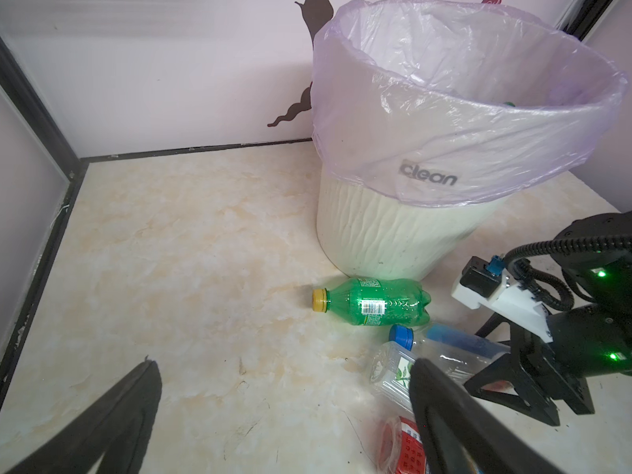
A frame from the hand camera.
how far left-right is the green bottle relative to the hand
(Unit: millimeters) 122 right
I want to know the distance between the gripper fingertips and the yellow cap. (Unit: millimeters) 287
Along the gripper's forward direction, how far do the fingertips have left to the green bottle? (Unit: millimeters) 211
